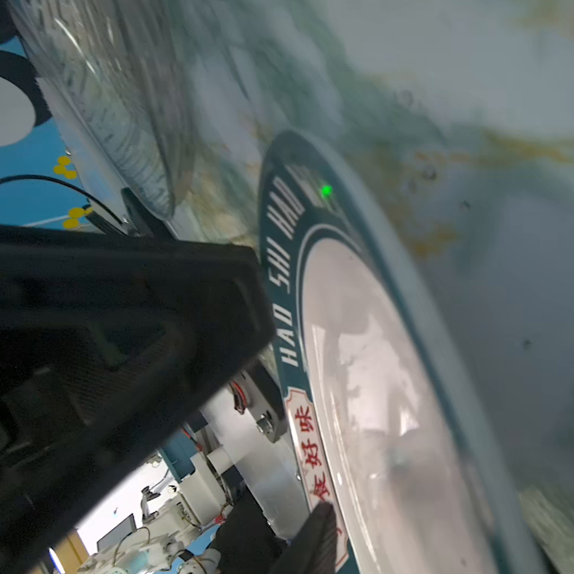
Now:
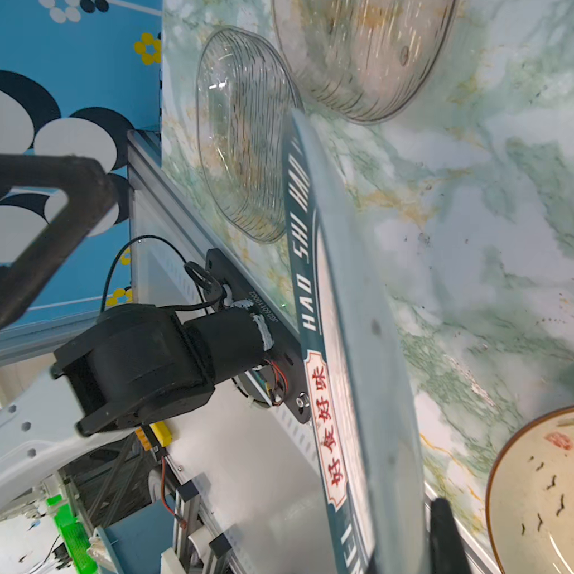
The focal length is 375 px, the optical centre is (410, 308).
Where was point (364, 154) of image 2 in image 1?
[273, 49]
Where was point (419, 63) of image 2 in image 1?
out of view
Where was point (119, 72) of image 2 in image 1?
out of view
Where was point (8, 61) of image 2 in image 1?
out of view
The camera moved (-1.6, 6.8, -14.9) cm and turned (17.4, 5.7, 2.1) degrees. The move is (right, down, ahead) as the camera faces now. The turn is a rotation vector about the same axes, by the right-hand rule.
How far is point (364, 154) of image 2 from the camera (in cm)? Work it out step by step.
In image 1: (273, 49)
Lens distortion: small, but non-square pixels can throw off triangulation
Depth ≈ 25.5 cm
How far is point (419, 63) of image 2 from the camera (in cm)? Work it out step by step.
In image 1: out of view, so can't triangulate
Depth ≈ 21.3 cm
